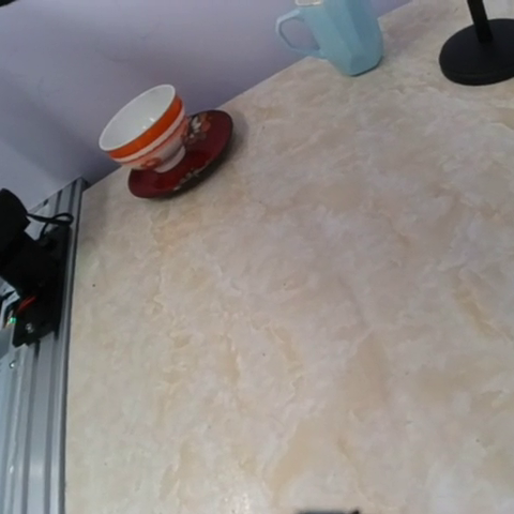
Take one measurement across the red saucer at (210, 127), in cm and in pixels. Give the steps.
True size ≈ 15.1 cm
Opposite edges: (143, 197), (230, 116)
Size in the image = √((230 - 143)² + (197 - 116)²) = 119 px
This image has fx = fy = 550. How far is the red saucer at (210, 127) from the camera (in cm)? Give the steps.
Depth = focal length · true size / size in the image = 550 · 15.1 / 119 = 69.8 cm
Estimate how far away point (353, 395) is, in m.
0.382
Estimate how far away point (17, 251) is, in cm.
60.1
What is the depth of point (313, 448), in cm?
36.8
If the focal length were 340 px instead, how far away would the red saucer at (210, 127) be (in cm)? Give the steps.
Depth = focal length · true size / size in the image = 340 · 15.1 / 119 = 43.1 cm
